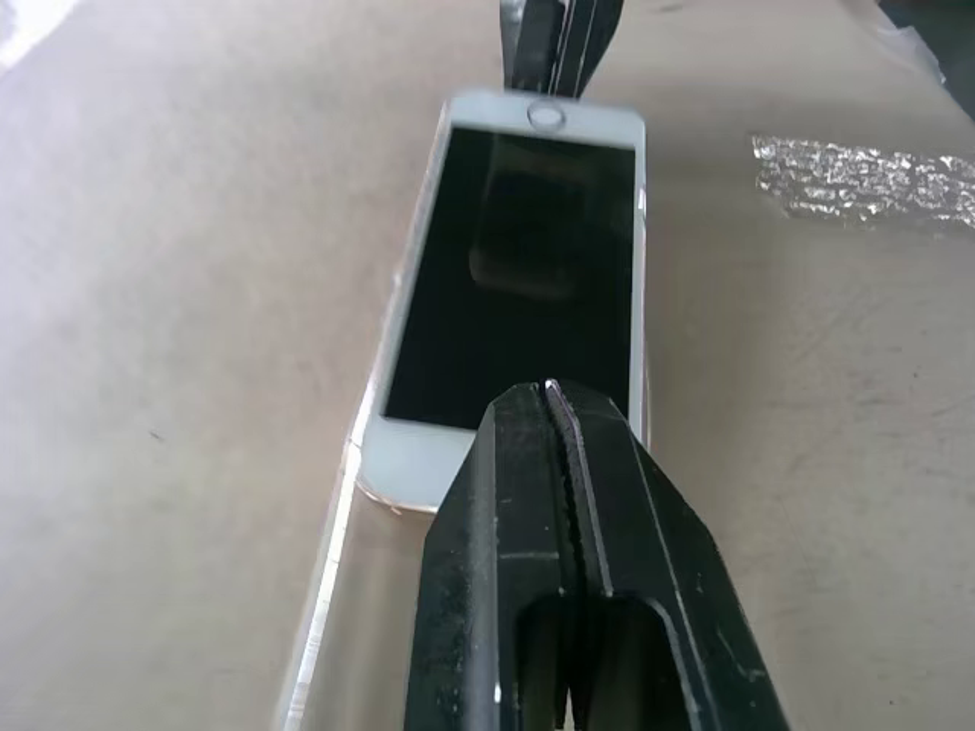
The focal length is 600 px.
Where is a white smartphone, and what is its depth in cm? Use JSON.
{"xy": [520, 290], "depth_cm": 13.2}
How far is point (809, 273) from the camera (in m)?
0.16
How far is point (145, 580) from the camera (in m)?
0.10
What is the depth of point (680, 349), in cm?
13.7
